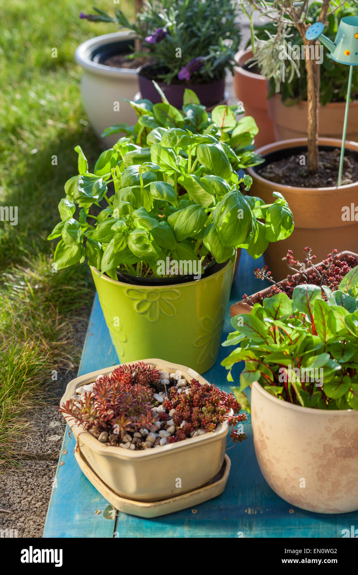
Measure the black plastic nursery pot seen at <172, 278> for me, longest side.
(A) 229 mm (B) 432 mm (C) 812 mm (D) 122 mm
Answer:
(D) 122 mm
From where this photo was taken, how far away is the metal marker stake?
(A) 2381 mm (B) 1142 mm
Answer:
(B) 1142 mm
